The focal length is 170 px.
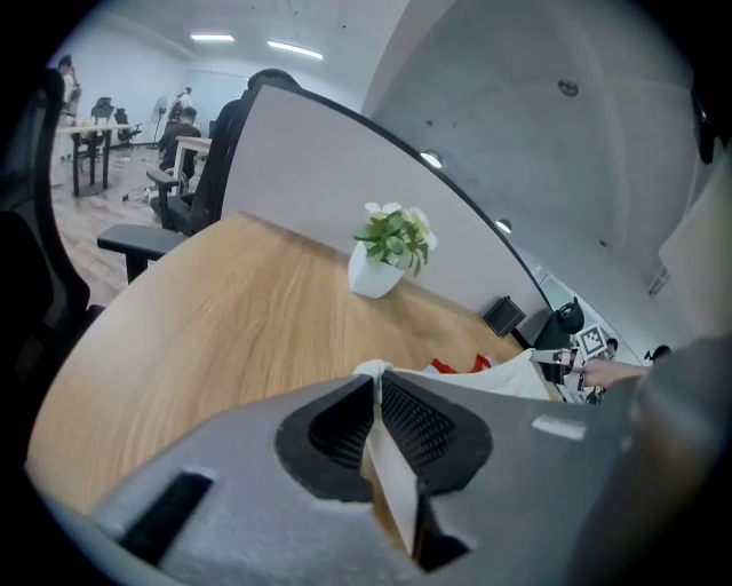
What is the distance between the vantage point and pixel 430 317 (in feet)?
1.101

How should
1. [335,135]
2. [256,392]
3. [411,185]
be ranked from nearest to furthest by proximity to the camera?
[256,392], [335,135], [411,185]

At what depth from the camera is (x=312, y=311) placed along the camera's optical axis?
0.183 metres

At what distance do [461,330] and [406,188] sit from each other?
1.090 feet

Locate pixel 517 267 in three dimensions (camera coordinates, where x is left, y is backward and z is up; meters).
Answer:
(-0.493, -0.475, 0.079)

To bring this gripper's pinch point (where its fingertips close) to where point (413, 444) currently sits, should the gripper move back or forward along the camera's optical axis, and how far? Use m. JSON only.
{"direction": "back", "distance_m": 0.042}

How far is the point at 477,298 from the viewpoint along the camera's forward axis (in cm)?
52.2

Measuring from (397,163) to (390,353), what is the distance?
1.027 ft

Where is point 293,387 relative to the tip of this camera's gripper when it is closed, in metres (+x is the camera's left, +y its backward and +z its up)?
(0.066, -0.002, -0.019)

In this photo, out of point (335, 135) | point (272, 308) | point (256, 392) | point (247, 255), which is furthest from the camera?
point (335, 135)

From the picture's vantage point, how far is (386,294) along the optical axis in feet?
1.016

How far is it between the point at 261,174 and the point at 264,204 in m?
0.054

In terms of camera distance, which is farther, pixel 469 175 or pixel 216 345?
pixel 469 175

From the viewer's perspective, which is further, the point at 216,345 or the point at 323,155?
the point at 323,155

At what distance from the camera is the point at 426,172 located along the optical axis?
282 millimetres

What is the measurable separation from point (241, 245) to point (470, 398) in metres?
0.278

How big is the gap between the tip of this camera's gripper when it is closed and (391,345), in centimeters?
10.4

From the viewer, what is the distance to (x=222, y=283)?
0.140 m

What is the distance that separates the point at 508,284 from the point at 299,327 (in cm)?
66.3

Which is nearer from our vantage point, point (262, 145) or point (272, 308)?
point (272, 308)

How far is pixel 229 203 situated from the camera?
24.8 centimetres

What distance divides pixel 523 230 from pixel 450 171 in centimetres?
298.3

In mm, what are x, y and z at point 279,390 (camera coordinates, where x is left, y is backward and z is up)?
(65, -104, -72)

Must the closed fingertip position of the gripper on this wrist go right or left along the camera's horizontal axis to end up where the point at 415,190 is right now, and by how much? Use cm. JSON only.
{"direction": "right", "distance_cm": 7.9}

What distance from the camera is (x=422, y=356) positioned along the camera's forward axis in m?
0.224

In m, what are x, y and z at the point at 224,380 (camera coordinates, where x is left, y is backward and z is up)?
(0.098, -0.087, -0.060)

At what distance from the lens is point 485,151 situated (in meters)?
2.970
